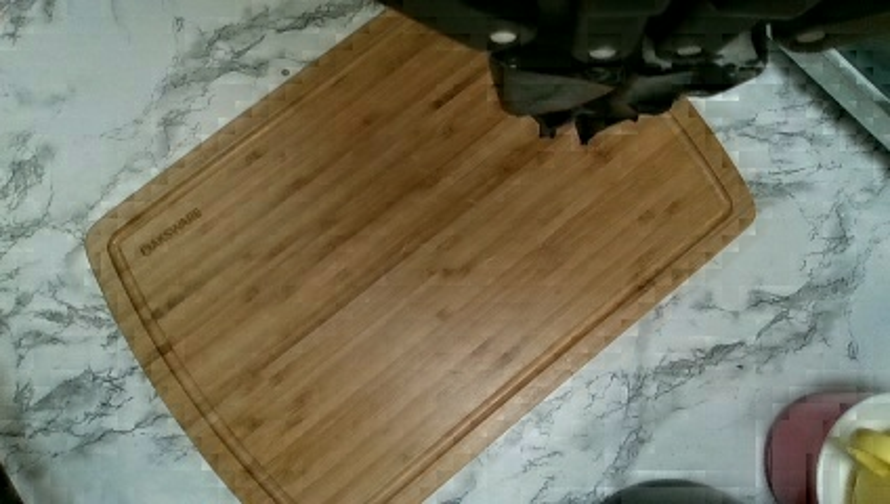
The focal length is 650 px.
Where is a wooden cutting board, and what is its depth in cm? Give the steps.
Position in the image: (420, 274)
Endpoints: (297, 75), (537, 402)
Span in pixels = √((537 - 297)² + (402 - 75)²) = 406 px
Physical span ≈ 29.5 cm
Depth = focal length · physical span / span in pixels = 650 · 29.5 / 406 = 47.2 cm
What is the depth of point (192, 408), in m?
0.441
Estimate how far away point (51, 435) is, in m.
0.444
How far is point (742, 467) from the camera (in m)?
0.437
